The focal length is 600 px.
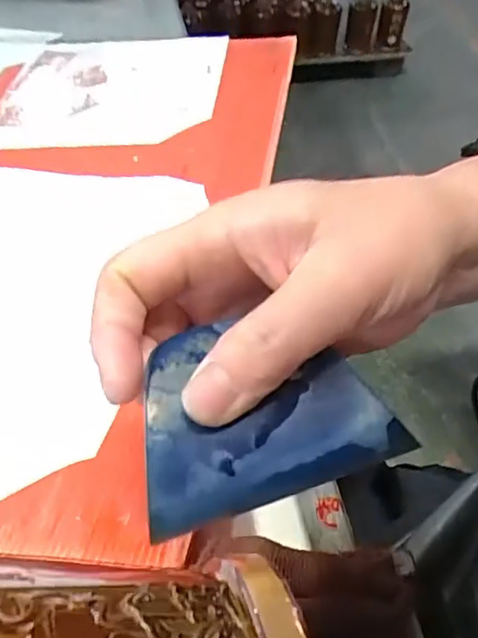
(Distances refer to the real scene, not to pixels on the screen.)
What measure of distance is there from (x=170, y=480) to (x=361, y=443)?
57mm

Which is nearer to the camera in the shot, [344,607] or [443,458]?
[344,607]

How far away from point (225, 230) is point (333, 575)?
0.409 ft

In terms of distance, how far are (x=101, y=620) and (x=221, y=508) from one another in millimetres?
44

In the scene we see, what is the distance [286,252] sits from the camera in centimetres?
18.6

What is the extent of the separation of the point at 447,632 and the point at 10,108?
51.8 centimetres

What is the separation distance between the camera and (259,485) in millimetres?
166

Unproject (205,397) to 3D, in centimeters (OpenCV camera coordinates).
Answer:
(-0.9, 2.2, 16.8)

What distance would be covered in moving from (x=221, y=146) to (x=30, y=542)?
32.6 centimetres

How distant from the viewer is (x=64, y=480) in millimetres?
265

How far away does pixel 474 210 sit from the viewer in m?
0.215

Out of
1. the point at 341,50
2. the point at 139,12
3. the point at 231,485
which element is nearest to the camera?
the point at 231,485

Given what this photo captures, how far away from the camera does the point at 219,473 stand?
16.6 cm

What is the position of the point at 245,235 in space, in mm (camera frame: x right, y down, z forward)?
(2, -26, 187)

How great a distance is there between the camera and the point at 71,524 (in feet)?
0.828

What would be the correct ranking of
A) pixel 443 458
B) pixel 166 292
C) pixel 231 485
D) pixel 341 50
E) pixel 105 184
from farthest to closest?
pixel 341 50
pixel 443 458
pixel 105 184
pixel 166 292
pixel 231 485

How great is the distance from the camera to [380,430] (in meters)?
0.179

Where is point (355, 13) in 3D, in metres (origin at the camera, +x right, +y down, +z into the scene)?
(0.445, -1.164, 2.296)

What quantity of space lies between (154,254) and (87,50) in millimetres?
448

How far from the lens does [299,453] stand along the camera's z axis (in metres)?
0.172

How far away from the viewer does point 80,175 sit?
0.436 meters

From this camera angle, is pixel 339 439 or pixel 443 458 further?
pixel 443 458

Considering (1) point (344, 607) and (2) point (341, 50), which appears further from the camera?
(2) point (341, 50)
